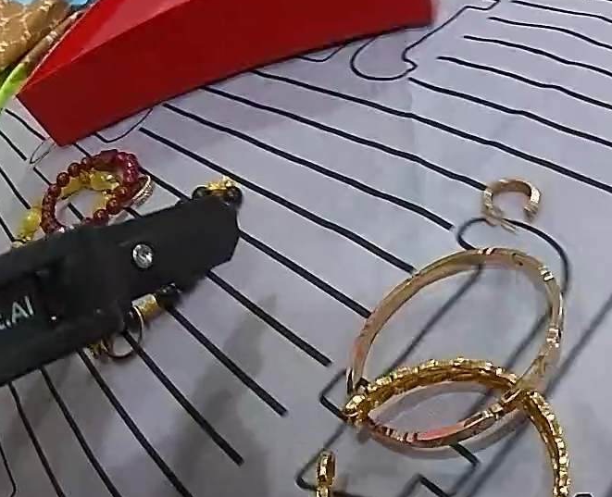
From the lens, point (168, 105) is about 308 millimetres away.
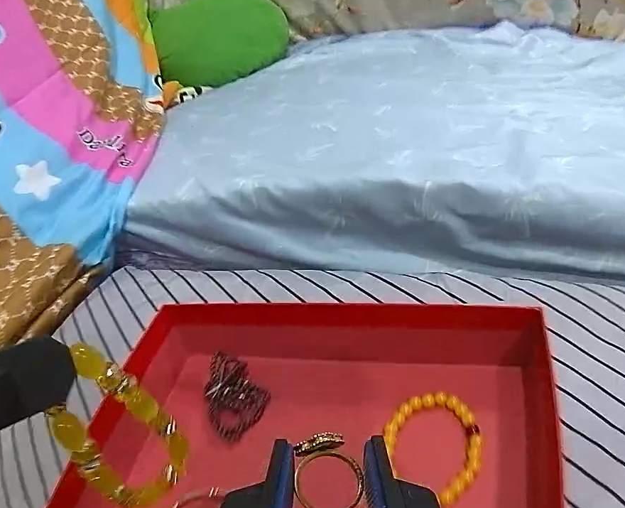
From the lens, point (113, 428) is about 225 millimetres away.
